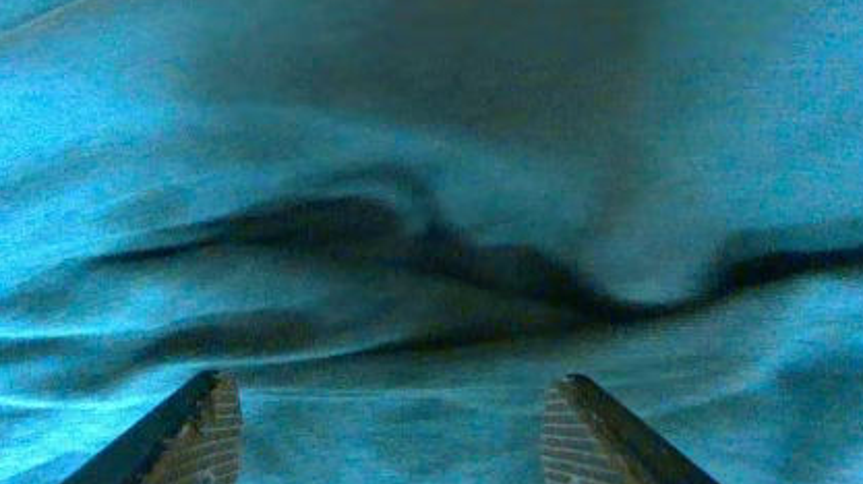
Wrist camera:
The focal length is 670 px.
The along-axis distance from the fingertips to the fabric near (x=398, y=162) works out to 4.3 centimetres.
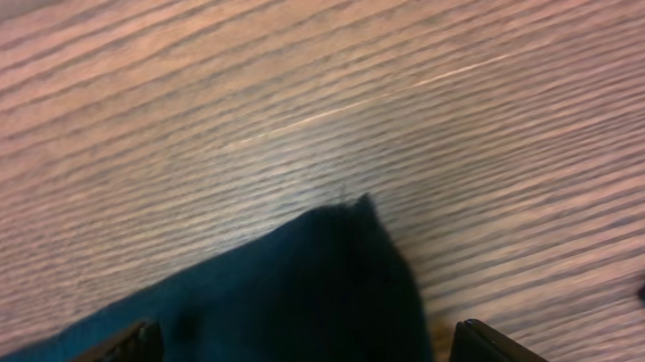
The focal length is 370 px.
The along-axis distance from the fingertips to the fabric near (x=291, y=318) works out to 2.4 centimetres.
